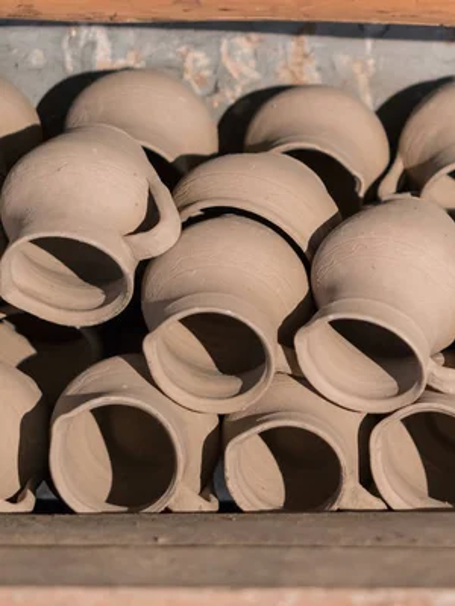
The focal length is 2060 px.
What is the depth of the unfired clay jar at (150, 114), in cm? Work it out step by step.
Edge pixels: (77, 96), (218, 150)
Real size ≈ 10.5 cm
Apparent size = √((218 − 77)² + (150 − 96)²) = 151 px
Distance from the camera = focal length × real size / apparent size = 2060 × 10.5 / 151 = 143.2 cm
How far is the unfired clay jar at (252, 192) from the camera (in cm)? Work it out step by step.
Edge pixels: (184, 176), (340, 221)
Real size ≈ 10.5 cm
Apparent size = √((340 − 184)² + (221 − 176)²) = 162 px
Distance from the camera = focal length × real size / apparent size = 2060 × 10.5 / 162 = 133.5 cm
